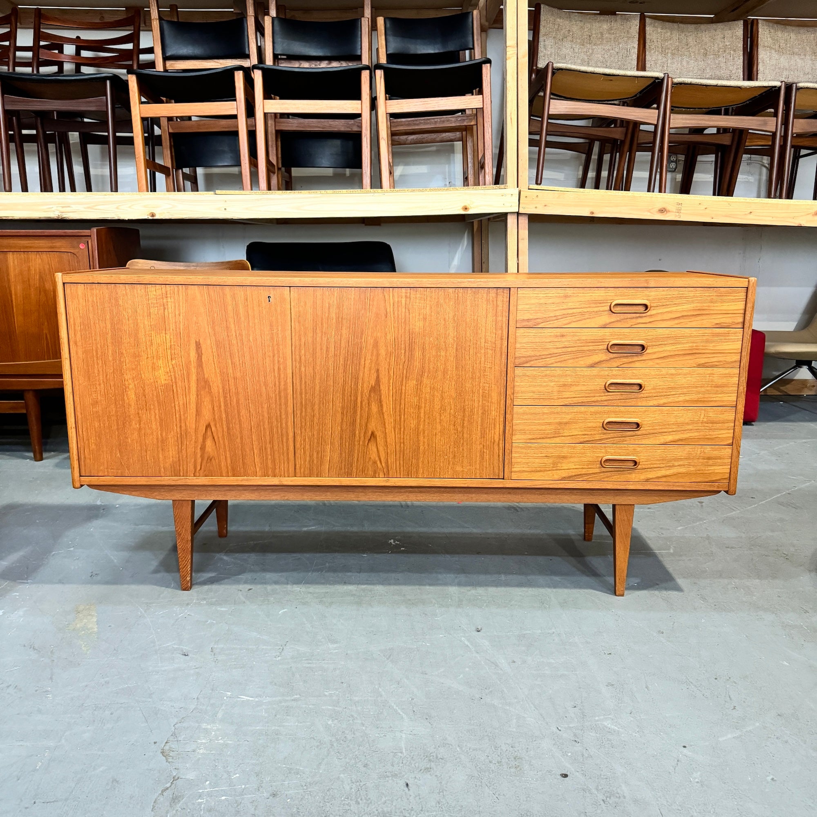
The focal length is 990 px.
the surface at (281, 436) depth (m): 2.40
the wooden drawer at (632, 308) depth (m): 2.31
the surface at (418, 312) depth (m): 2.33
